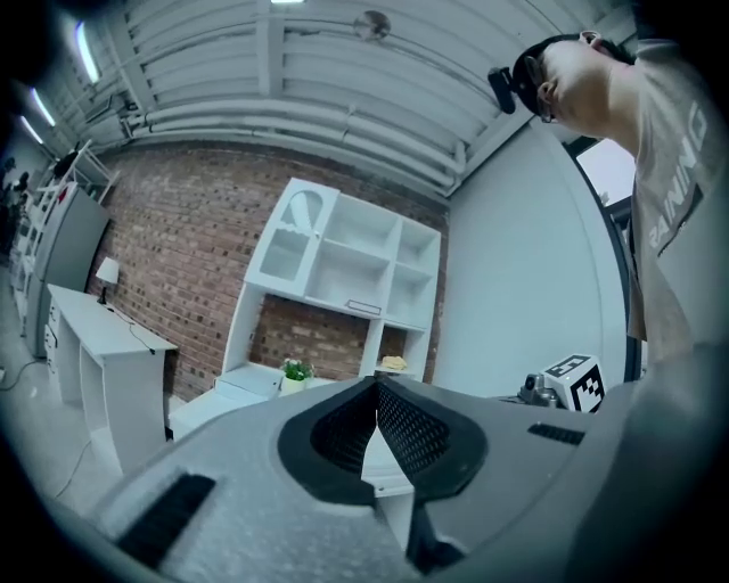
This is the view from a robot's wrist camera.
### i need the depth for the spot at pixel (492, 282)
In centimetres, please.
Around 96.3 centimetres.

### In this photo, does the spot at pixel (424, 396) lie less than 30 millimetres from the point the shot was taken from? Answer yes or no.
no

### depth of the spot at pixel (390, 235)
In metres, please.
Its depth is about 1.123 metres.

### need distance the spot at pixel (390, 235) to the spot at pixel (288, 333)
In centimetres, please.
About 91.7 centimetres.

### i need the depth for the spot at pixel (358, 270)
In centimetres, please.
113.7 centimetres from the camera.

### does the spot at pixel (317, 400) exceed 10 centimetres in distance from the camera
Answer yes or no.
no

